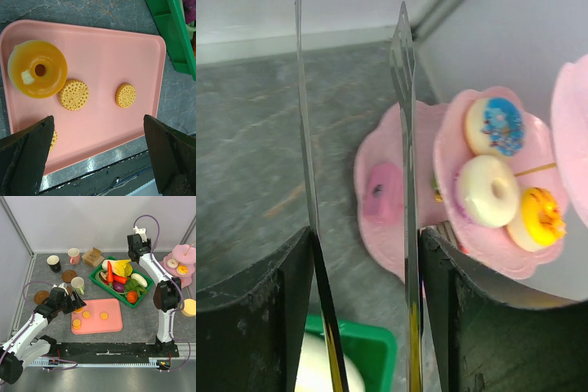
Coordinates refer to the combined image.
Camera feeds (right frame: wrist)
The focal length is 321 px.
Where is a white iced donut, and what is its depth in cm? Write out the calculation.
Position in the image: (487, 190)
Edge pixels: (473, 157), (501, 226)
Apparent size = √((501 − 473)² + (226 − 157)²) = 74 px
Physical size ≈ 6.8 cm
Depth = focal length × physical size ÷ apparent size = 321 × 6.8 ÷ 74 = 29.5 cm
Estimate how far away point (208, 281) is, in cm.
29.6
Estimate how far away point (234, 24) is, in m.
0.336
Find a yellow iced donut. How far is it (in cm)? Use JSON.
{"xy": [540, 215], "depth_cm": 32.3}
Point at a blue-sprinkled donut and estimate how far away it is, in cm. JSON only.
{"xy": [495, 124], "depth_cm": 30.8}
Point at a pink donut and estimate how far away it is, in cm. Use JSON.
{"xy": [382, 192], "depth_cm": 35.6}
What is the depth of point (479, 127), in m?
0.306
